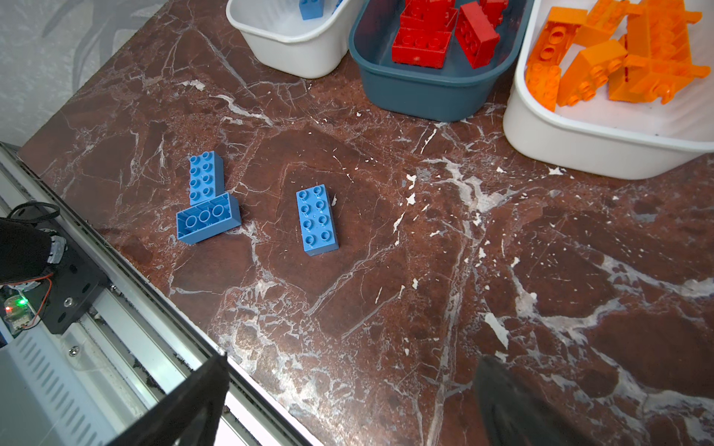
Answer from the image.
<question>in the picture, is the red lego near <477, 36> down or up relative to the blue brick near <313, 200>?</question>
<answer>up</answer>
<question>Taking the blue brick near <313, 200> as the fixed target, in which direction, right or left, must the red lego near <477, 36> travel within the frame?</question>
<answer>left</answer>
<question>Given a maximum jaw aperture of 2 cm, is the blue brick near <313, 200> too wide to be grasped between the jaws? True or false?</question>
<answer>true</answer>
